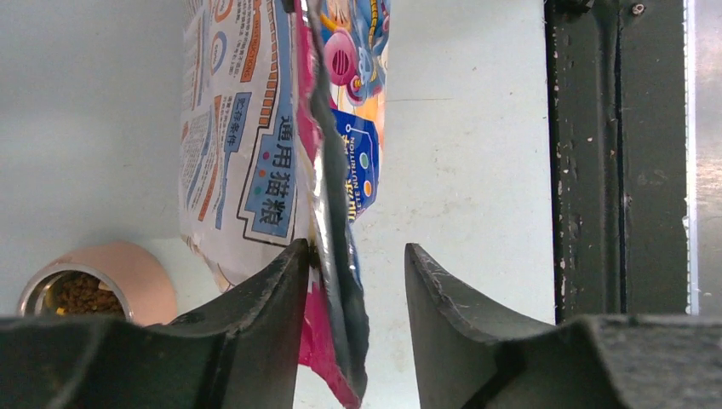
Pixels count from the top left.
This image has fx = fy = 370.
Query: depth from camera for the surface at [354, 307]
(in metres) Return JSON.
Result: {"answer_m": 0.134}
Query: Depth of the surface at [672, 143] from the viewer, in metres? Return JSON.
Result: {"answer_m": 0.355}
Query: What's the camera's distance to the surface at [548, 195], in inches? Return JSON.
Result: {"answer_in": 14.7}
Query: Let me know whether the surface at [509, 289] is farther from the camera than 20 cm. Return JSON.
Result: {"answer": true}
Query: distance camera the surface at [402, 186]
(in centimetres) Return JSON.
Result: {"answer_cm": 38.8}
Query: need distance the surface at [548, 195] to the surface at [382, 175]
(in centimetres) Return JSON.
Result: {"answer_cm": 17.2}
